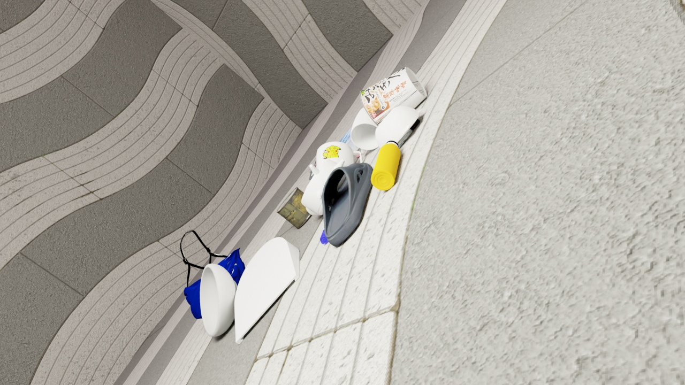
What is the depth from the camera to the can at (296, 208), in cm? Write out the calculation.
Opposite edges: (302, 191), (282, 217)
Real size parallel to the image plane ≈ 8.8 cm
Size in pixels = sqrt((302 - 282)^2 + (217 - 191)^2) = 33 px
Focal length ≈ 490 px
Depth = focal length * real size / size in pixels = 490 * 8.8 / 33 = 130.7 cm
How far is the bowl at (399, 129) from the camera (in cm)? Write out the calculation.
Opposite edges: (412, 108), (380, 146)
Real size parallel to the image plane ≈ 10.9 cm
Size in pixels = sqrt((412 - 380)^2 + (146 - 108)^2) = 50 px
Depth = focal length * real size / size in pixels = 490 * 10.9 / 50 = 106.8 cm
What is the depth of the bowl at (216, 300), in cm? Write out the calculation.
Opposite edges: (220, 265), (213, 337)
Real size parallel to the image plane ≈ 18.0 cm
Size in pixels = sqrt((220 - 213)^2 + (337 - 265)^2) = 72 px
Depth = focal length * real size / size in pixels = 490 * 18.0 / 72 = 122.5 cm
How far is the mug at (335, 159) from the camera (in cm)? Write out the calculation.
Opposite edges: (315, 167), (359, 151)
Real size parallel to the image plane ≈ 11.8 cm
Size in pixels = sqrt((359 - 315)^2 + (167 - 151)^2) = 47 px
Depth = focal length * real size / size in pixels = 490 * 11.8 / 47 = 123.0 cm
